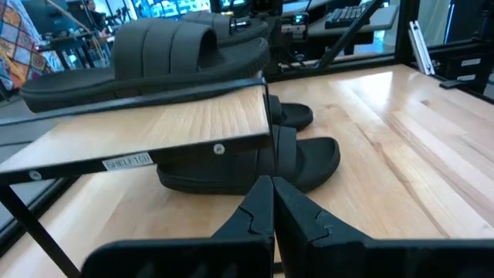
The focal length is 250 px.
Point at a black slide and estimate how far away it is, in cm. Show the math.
Pixel: (168, 58)
Edge pixels: (136, 21), (148, 93)
Size in pixels = sqrt((148 - 136)^2 + (93 - 21)^2) = 73 px
Physical size ≈ 7.1 cm
Distance from the camera = focal length * physical size / size in pixels = 250 * 7.1 / 73 = 24.3 cm
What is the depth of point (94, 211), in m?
0.357
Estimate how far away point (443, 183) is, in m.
0.299
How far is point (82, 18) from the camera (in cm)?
402.1
